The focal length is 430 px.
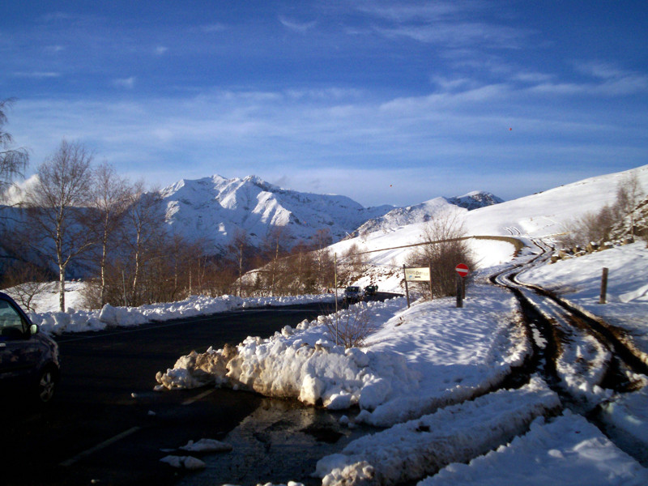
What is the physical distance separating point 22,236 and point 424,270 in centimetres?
2455

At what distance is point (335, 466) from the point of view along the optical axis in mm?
4484

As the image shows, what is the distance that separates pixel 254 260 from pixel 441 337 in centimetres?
4296

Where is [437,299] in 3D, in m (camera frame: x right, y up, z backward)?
(5.67, -2.81, -21.52)

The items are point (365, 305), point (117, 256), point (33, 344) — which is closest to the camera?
point (33, 344)

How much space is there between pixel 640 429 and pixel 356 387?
12.8 feet

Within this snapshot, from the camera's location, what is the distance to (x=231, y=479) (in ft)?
14.8

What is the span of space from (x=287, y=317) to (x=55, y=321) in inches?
397

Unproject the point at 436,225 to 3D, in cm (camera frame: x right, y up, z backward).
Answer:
(680, 105, -2597)

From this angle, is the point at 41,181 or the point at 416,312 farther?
the point at 41,181

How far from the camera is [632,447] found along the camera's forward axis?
5176 millimetres

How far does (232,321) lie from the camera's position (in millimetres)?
20188

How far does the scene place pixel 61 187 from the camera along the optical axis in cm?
2680

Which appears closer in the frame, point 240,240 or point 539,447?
point 539,447

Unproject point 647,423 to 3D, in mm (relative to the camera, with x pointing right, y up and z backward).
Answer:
(4312, -2402, -5754)

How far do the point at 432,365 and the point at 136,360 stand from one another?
7.09 metres

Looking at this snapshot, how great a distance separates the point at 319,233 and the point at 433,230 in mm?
33834

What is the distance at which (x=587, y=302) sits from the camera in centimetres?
1966

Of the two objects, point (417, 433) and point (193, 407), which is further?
point (193, 407)

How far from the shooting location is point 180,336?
14805 mm

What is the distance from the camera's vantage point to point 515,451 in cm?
481

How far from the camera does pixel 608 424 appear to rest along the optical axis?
595 centimetres

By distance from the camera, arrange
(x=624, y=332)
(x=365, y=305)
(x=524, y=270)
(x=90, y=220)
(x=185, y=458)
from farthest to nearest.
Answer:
(x=524, y=270) → (x=90, y=220) → (x=365, y=305) → (x=624, y=332) → (x=185, y=458)
